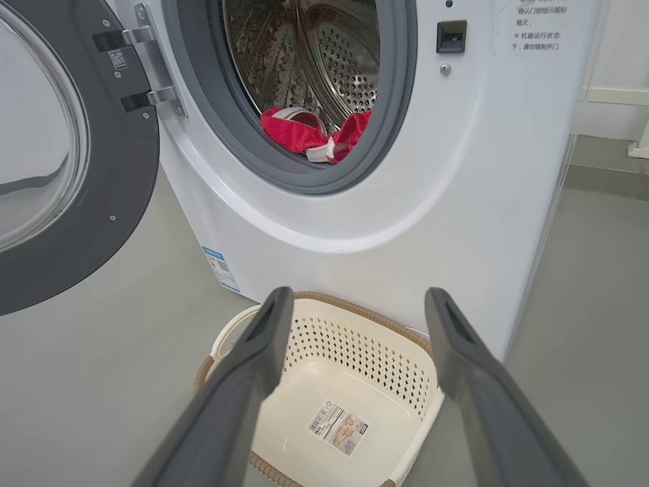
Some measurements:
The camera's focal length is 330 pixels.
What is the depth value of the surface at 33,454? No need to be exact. I'd estimate 21 inches.
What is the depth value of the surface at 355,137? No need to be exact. I'd estimate 19 inches.
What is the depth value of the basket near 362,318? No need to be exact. I'd estimate 20 inches.
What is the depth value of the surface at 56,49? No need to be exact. I'd estimate 16 inches.
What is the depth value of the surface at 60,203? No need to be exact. I'd estimate 19 inches.
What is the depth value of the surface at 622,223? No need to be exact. I'd estimate 31 inches.
